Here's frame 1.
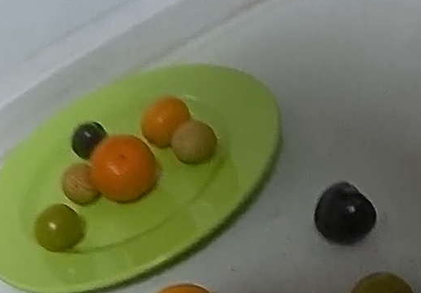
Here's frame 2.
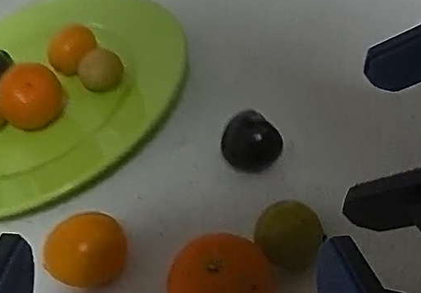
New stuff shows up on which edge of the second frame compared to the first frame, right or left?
right

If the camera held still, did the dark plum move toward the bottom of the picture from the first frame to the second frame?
no

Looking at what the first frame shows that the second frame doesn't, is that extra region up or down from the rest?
up

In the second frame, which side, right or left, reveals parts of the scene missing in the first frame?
right

